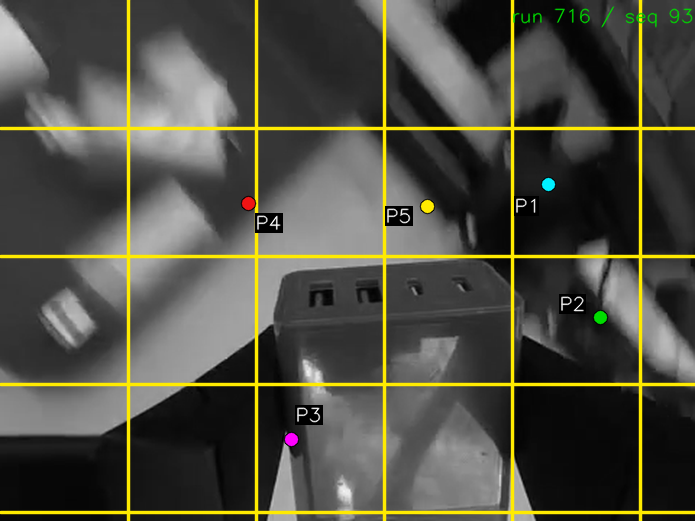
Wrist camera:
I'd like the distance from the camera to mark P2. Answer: Roughly 0.434 m
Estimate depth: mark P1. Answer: Roughly 0.395 m
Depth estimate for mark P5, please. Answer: Roughly 0.370 m
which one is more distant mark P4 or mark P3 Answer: Mark P4
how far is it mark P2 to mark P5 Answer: Roughly 0.207 m
